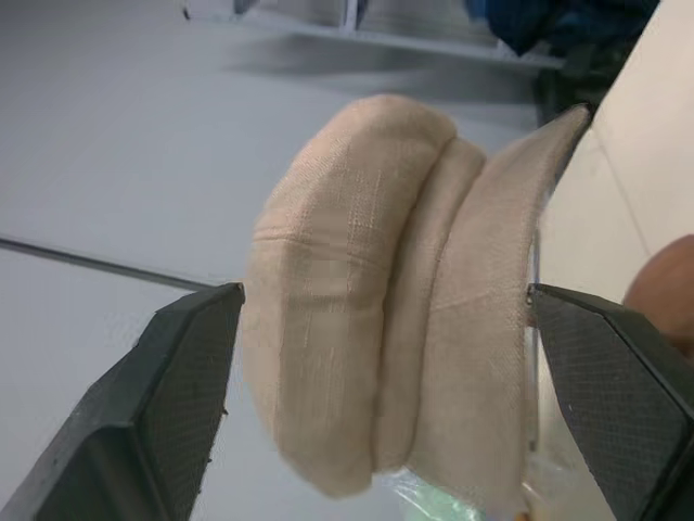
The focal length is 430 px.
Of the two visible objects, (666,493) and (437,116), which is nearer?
(666,493)

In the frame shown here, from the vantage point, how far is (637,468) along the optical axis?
2.65 inches

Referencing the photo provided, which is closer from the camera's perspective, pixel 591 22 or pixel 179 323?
pixel 179 323

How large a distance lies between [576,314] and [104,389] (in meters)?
0.085

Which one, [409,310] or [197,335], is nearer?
[197,335]

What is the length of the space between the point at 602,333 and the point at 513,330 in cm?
3.6

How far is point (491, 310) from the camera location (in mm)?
120

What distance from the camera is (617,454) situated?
7.2cm

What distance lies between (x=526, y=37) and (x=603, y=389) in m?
1.011

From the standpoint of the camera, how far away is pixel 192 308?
0.078m

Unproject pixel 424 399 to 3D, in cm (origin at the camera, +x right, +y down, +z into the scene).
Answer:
(2.7, 4.8, 14.7)

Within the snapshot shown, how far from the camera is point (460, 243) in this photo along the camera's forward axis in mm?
148

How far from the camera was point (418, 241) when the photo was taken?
6.28 inches

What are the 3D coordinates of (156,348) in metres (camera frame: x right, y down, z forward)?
(-0.031, 0.014, 0.068)

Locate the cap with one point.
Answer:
[380,293]

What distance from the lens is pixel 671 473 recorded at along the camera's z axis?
62 millimetres

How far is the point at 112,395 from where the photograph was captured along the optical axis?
61 mm
